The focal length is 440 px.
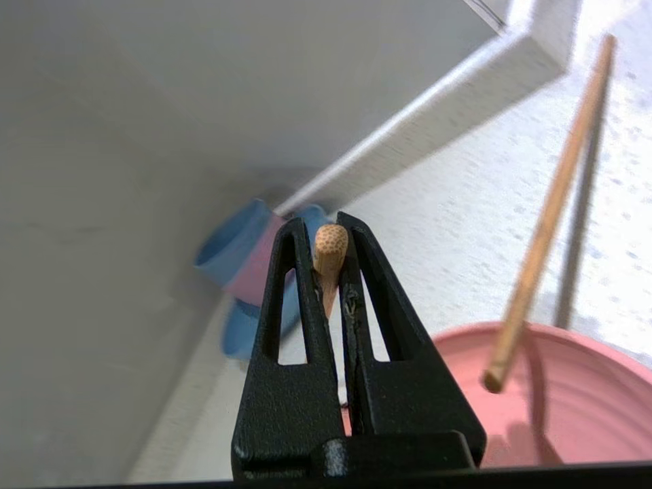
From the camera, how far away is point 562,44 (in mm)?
296

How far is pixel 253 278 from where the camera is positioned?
1.554ft

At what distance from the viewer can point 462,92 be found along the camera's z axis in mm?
336

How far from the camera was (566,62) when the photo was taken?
296 mm

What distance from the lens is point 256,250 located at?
1.545 feet

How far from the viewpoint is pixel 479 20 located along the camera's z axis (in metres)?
0.306

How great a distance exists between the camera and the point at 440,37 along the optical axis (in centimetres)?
32.4

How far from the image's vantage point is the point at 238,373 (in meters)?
0.475
